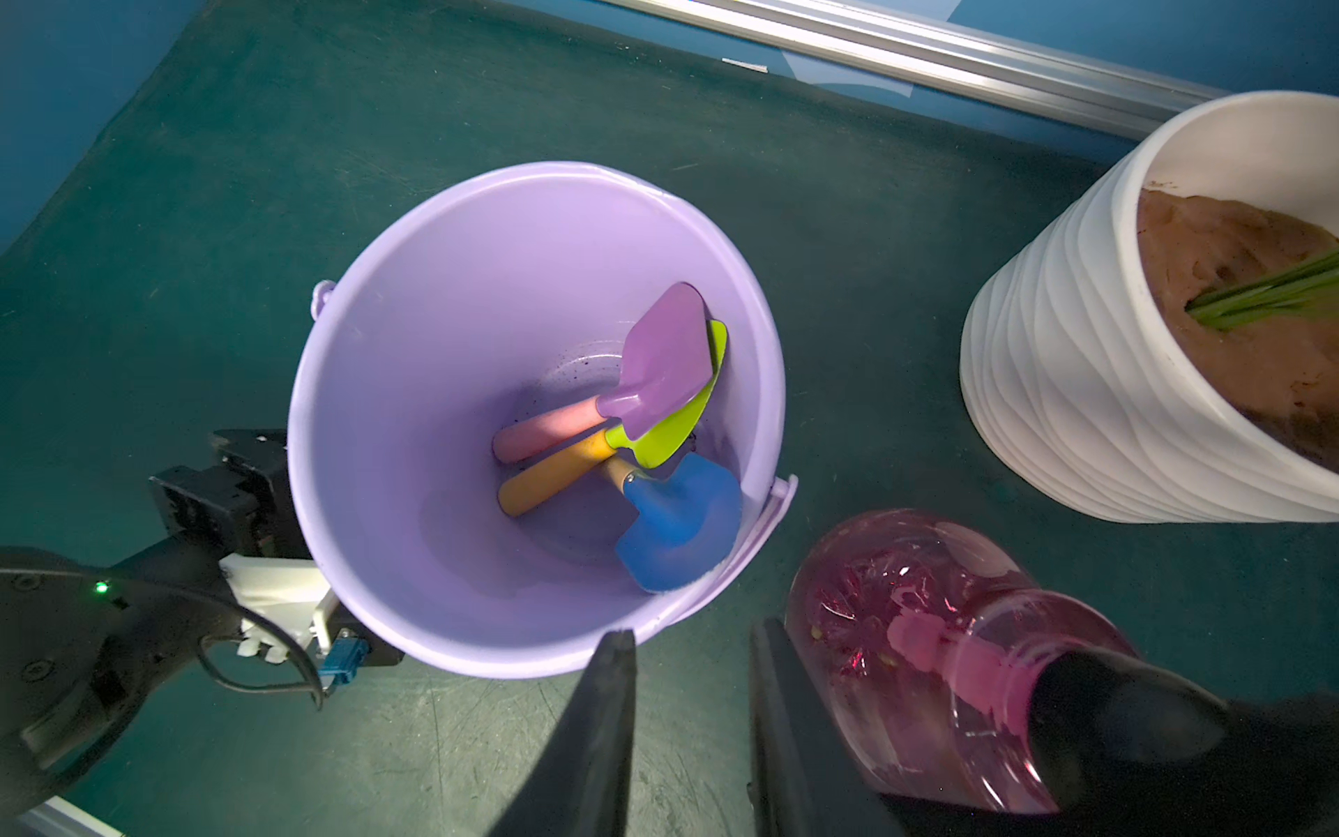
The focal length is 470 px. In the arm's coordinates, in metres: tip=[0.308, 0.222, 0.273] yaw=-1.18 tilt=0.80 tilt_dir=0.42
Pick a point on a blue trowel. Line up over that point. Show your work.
Blue trowel: at (681, 522)
Where the gripper would land: (679, 620)
Offset right in the image ≈ 0.001 m
Offset up in the image ≈ 0.033 m
Image right, in the arm's axes = (cos(yaw), sin(yaw)) = (cos(-1.18), sin(-1.18)) = (0.381, -0.925)
Image up, in the arm's axes = (-sin(yaw), cos(yaw)) = (0.925, 0.381)
Move = offset right × image right + offset up × image up = 0.001 × (0.381, -0.925) + 0.033 × (0.925, 0.381) = (0.031, 0.012) m
Goal = tip + move = (0.308, 0.222) + (0.031, 0.012) = (0.339, 0.234) m
Distance to move = √(0.031² + 0.012²) = 0.033 m
Lined up to begin with (within 0.02 m)? 0.033 ≥ 0.02, so no
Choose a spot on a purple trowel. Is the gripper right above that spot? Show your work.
Purple trowel: at (663, 363)
Where the gripper would land: (679, 620)
Offset right in the image ≈ -0.010 m
Offset up in the image ≈ 0.115 m
Image right, in the arm's axes = (cos(yaw), sin(yaw)) = (cos(-1.18), sin(-1.18)) = (0.381, -0.925)
Image up, in the arm's axes = (-sin(yaw), cos(yaw)) = (0.925, 0.381)
Move = offset right × image right + offset up × image up = -0.010 × (0.381, -0.925) + 0.115 × (0.925, 0.381) = (0.103, 0.053) m
Goal = tip + move = (0.308, 0.222) + (0.103, 0.053) = (0.411, 0.275) m
Distance to move = √(0.103² + 0.053²) = 0.116 m
Lined up (within 0.02 m)? 0.116 ≥ 0.02, so no
